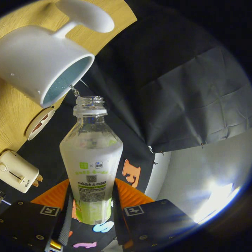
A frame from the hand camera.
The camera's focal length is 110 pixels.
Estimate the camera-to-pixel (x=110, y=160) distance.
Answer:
I'd say 0.085m.
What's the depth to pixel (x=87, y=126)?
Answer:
It's roughly 0.088m from the lens.
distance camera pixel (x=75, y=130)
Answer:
Around 0.085m.
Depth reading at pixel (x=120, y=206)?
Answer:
Depth: 0.074m.
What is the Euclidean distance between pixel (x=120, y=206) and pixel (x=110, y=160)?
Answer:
It's about 0.050m.
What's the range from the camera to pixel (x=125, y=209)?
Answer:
0.065m, roughly.
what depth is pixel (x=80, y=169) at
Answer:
Somewhere near 0.078m.
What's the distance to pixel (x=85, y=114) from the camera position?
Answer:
Looks like 0.086m.
